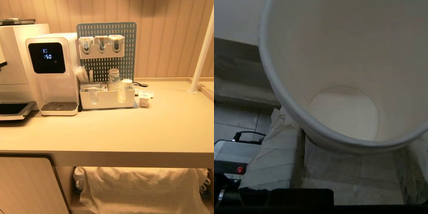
So which is further, the surface at (x=247, y=50) or the surface at (x=222, y=115)?

the surface at (x=222, y=115)

So which is further, the surface at (x=255, y=40) or the surface at (x=222, y=126)?

the surface at (x=222, y=126)

If I'm looking through this camera, how far away is the surface at (x=367, y=172)?

1167 mm

What distance separates the surface at (x=235, y=119) from the camera?

1162 mm

What's the range from the camera to the surface at (x=335, y=164)?

1138 mm

